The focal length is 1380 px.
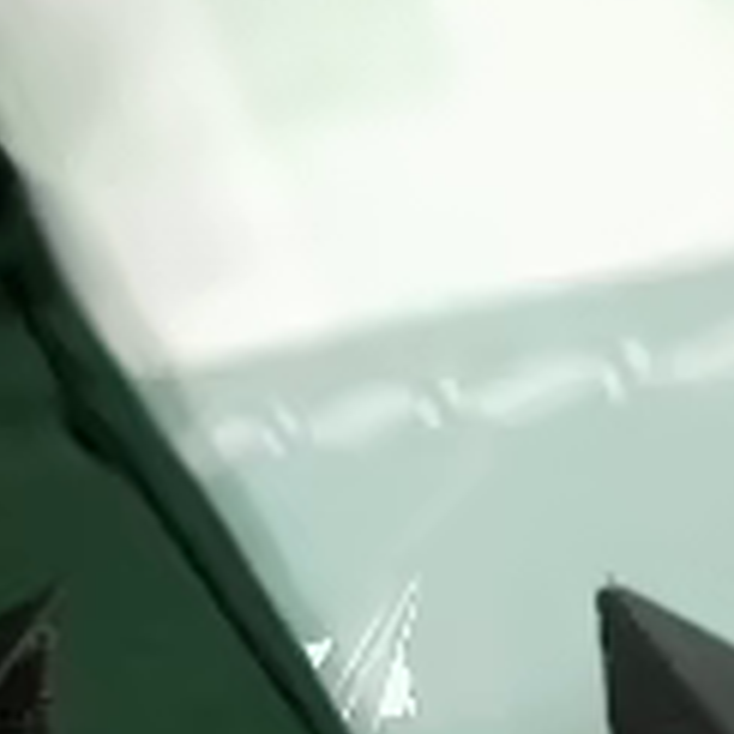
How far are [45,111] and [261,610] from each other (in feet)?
0.401

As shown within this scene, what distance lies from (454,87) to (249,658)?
0.496 ft

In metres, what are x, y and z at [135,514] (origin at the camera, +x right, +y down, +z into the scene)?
(-0.052, 0.033, 0.310)

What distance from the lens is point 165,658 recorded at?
1.084 feet

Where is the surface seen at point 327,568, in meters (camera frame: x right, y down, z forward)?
(-0.009, 0.044, 0.300)

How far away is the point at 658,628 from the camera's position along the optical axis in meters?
0.180

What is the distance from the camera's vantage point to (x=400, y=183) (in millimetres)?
247

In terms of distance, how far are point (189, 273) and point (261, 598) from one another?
0.082m

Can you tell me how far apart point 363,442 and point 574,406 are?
0.045 m

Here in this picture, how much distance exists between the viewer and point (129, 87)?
0.834 feet

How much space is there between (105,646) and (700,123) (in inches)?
7.61

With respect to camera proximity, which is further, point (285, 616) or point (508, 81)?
point (285, 616)

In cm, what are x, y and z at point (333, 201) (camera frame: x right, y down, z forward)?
(-0.6, -3.0, 25.3)

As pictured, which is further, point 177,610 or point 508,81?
point 177,610

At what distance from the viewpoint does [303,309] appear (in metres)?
0.267

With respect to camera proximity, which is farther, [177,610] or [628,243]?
[177,610]

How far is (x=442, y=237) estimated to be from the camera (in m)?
0.250

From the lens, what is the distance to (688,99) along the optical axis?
8.80 inches

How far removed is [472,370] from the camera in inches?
10.30

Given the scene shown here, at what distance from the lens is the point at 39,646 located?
0.588 ft

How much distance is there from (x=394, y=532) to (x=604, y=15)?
0.117m
